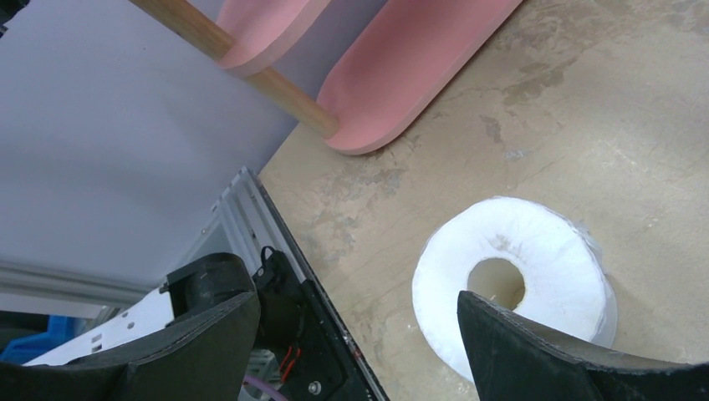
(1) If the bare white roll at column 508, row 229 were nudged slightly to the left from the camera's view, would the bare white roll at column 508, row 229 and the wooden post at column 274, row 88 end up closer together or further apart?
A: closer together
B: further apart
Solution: A
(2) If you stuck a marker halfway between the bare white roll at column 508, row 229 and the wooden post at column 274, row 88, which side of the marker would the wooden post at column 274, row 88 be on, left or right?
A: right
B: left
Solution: B
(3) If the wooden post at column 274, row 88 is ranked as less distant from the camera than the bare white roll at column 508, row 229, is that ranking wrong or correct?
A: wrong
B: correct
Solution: A
